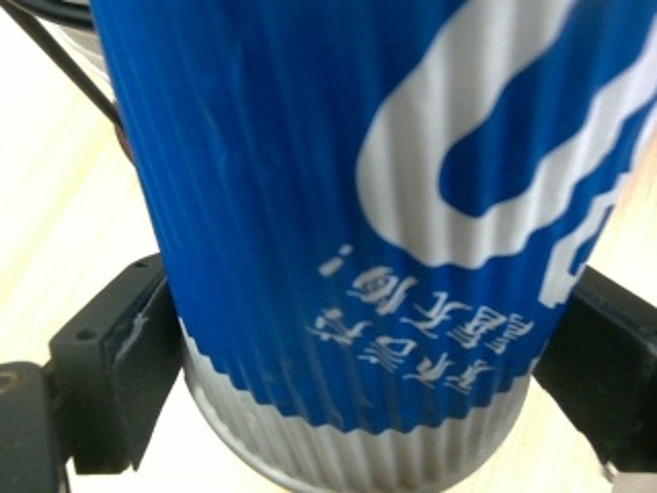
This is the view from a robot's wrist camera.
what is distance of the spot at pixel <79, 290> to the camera 22.8 cm.
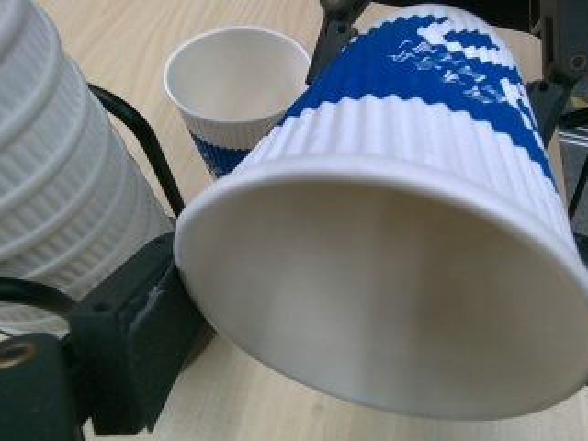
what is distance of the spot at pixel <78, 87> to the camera 12.0 cm.
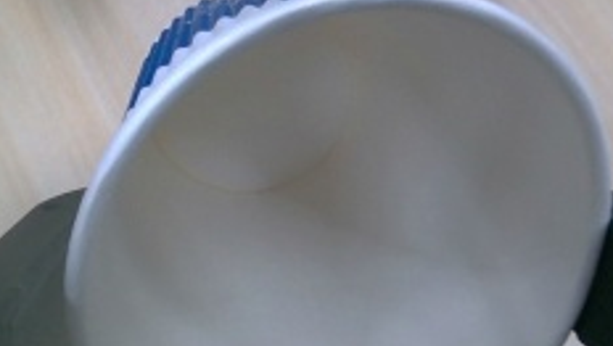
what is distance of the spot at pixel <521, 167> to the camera 9.1 cm.
